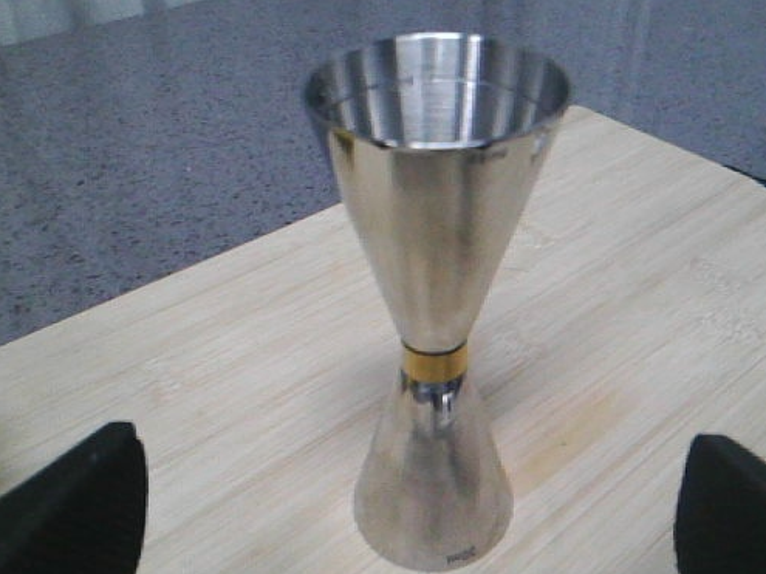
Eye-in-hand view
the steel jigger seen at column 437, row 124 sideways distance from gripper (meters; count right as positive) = 0.005
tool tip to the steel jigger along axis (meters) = 0.051
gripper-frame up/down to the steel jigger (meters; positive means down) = -0.045
